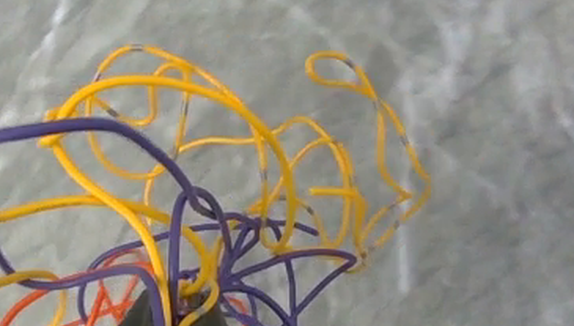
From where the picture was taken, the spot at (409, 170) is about 26.6 cm away.
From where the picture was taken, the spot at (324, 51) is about 27.5 cm away.
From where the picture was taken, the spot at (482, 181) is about 26.4 cm away.
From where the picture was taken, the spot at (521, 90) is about 26.9 cm away.
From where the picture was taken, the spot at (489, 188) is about 26.4 cm away.
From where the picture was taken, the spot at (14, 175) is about 27.4 cm away.
